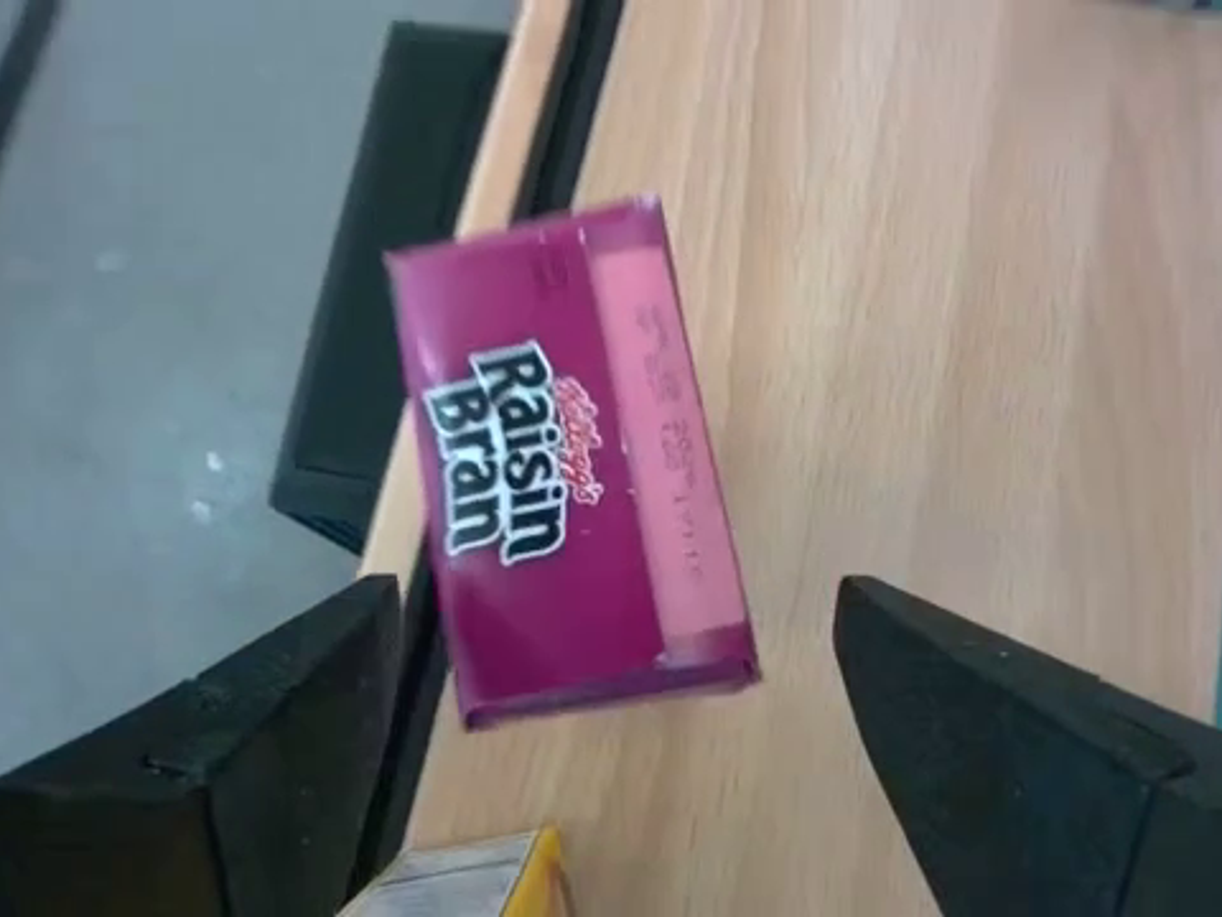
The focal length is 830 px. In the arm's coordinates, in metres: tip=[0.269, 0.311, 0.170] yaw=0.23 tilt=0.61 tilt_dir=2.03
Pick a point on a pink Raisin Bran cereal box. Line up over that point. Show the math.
Pink Raisin Bran cereal box: at (566, 459)
Spot straight below the gripper: (624, 612)
Gap right in the image ≈ -0.007 m
Gap up in the image ≈ 0.021 m
Image right, in the arm's axes = (cos(yaw), sin(yaw)) = (cos(0.23), sin(0.23)) = (0.974, 0.228)
Image up, in the arm's axes = (-sin(yaw), cos(yaw)) = (-0.228, 0.974)
Move = gap right × image right + gap up × image up = -0.007 × (0.974, 0.228) + 0.021 × (-0.228, 0.974) = (-0.012, 0.019) m
Goal = tip + move = (0.269, 0.311) + (-0.012, 0.019) = (0.257, 0.330) m
Length of the move = √((-0.012)² + 0.019²) = 0.022 m
Lined up before moving (within 0.02 m)? 0.022 ≥ 0.02, so no
